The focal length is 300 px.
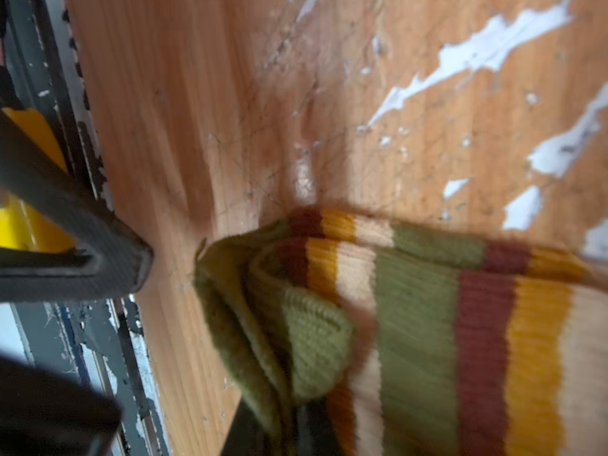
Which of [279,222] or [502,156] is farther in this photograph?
[279,222]

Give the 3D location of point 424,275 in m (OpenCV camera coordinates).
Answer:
(0.026, 0.010, 0.071)

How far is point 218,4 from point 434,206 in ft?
0.24

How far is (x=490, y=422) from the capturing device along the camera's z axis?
0.250 feet

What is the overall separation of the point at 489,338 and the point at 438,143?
41 millimetres

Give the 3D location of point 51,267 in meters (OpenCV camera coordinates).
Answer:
(-0.069, 0.010, 0.078)

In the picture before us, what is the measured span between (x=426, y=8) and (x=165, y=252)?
107mm

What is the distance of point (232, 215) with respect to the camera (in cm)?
9.6

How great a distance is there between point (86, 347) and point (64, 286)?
0.11m

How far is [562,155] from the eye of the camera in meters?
0.06

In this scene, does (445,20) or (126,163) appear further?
(126,163)

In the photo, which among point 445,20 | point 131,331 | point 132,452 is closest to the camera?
point 445,20

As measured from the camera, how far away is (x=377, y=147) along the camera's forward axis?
7.4cm

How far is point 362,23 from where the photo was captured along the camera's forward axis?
0.217 ft

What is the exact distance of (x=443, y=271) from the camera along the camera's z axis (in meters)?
0.07

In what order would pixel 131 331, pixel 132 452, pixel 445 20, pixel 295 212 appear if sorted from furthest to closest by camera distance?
pixel 132 452
pixel 131 331
pixel 295 212
pixel 445 20

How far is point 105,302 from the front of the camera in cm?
14.6

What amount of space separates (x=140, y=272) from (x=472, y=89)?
93mm

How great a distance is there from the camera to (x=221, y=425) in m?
0.13

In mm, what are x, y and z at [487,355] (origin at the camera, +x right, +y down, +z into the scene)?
(39, 26, 72)

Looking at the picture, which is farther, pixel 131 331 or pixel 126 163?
pixel 131 331

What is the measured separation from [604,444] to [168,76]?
136 mm

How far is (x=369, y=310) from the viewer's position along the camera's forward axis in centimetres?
7.8
